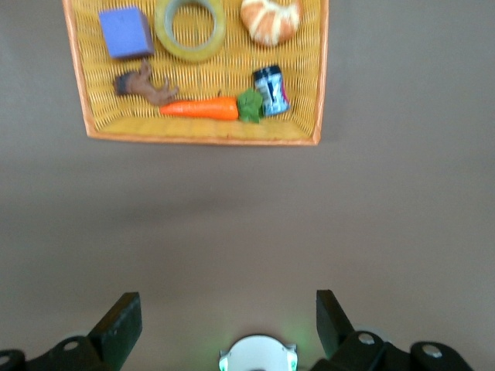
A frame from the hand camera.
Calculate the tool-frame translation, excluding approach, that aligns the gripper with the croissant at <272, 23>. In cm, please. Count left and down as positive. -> -5.1, -28.2
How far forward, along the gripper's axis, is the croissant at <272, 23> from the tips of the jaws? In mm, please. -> 343
